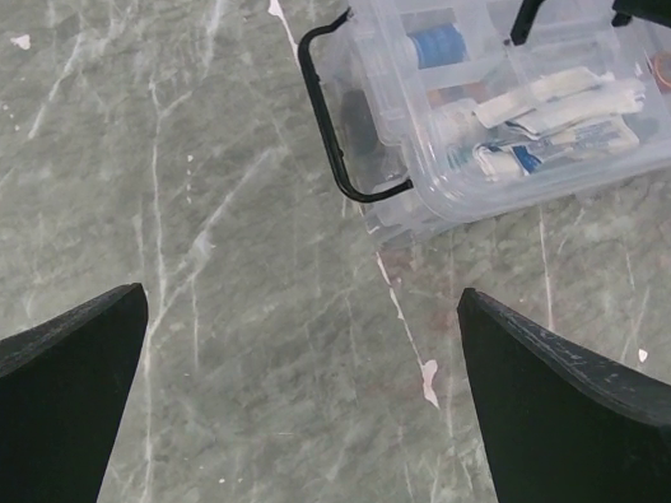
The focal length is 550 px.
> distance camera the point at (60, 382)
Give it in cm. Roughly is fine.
The depth of the point at (60, 382) is 10 cm.
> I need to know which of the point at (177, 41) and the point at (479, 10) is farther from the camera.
Of the point at (177, 41) and the point at (479, 10), the one farther from the camera is the point at (177, 41).
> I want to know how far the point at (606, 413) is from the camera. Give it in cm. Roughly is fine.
The point at (606, 413) lies at roughly 7 cm from the camera.
